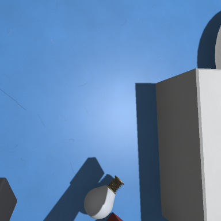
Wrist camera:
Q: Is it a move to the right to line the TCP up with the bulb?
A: No
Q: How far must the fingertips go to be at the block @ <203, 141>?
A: Approximately 0.085 m
